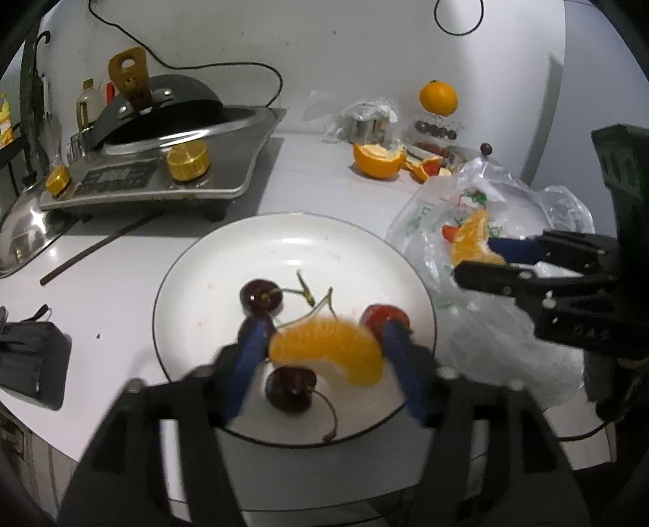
estimated depth of pixel (455, 147)	448 mm
pixel (223, 336) depth from viewpoint	150 mm
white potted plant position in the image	not visible
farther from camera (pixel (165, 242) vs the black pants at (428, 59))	no black pants visible
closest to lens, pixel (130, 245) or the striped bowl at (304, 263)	no striped bowl in this image
estimated depth of the orange segment at (329, 351)	110 mm
